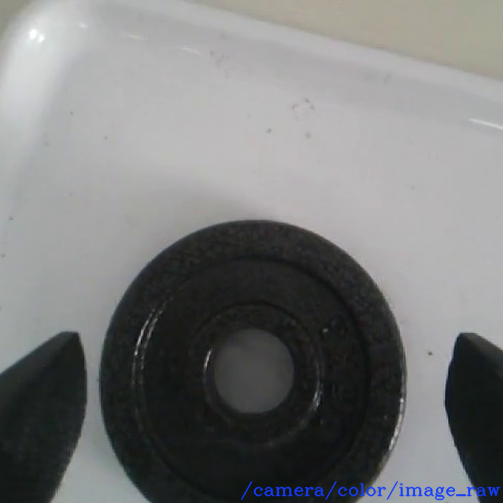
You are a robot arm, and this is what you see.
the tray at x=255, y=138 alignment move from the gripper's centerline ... Left by 0 centimetres, then up by 4 centimetres
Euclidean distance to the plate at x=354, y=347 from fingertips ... 4 centimetres
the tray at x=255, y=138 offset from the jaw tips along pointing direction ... 8 centimetres
